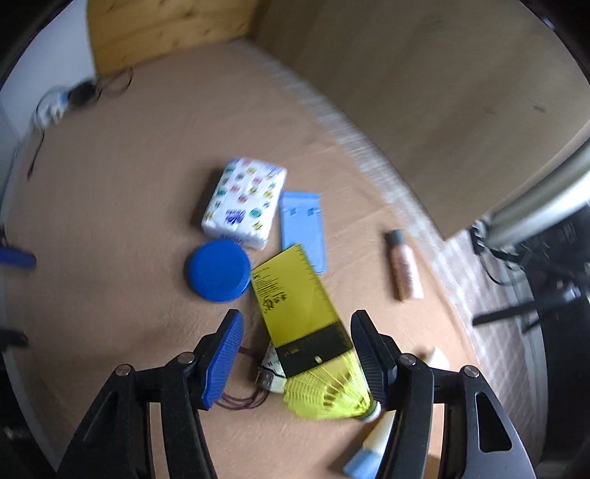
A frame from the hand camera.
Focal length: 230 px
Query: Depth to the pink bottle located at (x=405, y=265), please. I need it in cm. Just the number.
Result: 19.7
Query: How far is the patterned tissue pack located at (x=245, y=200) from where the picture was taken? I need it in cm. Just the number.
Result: 17.4
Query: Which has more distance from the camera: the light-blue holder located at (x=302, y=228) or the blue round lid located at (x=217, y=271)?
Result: light-blue holder
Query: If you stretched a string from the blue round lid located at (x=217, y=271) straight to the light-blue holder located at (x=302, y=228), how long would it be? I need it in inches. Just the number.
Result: 3.3
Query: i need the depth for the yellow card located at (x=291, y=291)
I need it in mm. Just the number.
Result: 166
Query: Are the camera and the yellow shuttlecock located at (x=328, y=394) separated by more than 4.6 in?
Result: Yes.
